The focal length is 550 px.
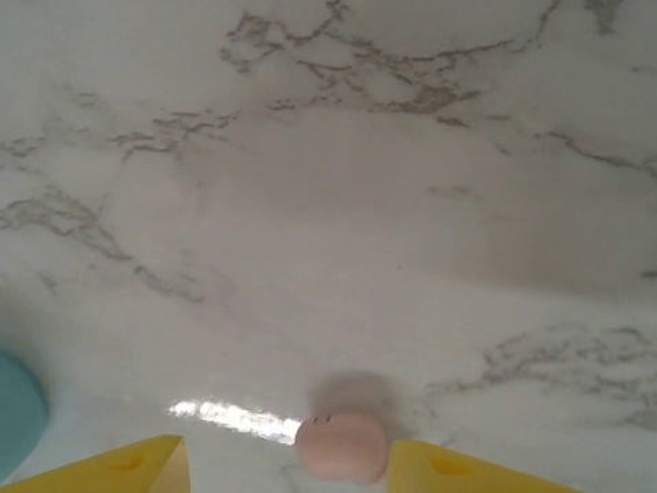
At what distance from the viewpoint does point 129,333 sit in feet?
0.468

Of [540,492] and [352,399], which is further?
[352,399]

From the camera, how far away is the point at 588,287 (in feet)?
0.370

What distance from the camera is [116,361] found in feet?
0.480

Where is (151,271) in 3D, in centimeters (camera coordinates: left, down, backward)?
(4.5, 0.6, -13.6)

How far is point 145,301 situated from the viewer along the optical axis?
13.9cm

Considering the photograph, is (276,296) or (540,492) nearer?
(540,492)

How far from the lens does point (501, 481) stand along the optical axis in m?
0.075

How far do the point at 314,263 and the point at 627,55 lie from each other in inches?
2.82

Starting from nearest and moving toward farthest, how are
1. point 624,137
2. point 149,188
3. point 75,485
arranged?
point 75,485 < point 624,137 < point 149,188

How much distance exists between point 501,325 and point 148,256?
0.085 m

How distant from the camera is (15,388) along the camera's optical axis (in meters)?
0.146

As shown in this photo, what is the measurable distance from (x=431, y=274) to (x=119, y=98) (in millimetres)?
82

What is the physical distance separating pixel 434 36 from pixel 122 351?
0.110 meters

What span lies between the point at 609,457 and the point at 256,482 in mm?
86

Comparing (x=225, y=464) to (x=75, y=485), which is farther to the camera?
(x=225, y=464)

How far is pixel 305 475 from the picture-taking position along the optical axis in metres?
0.142

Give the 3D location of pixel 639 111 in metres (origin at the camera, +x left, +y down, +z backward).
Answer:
(-0.056, -0.024, -0.102)

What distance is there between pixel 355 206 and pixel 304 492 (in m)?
0.079

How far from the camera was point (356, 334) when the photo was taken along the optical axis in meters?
0.127

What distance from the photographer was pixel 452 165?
0.112 m

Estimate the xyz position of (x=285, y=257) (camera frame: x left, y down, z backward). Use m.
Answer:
(0.010, 0.003, -0.126)

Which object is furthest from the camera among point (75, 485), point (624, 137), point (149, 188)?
point (149, 188)
